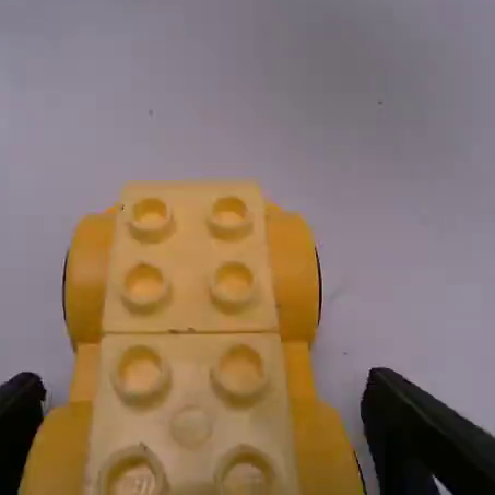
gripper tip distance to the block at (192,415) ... 1 inch.
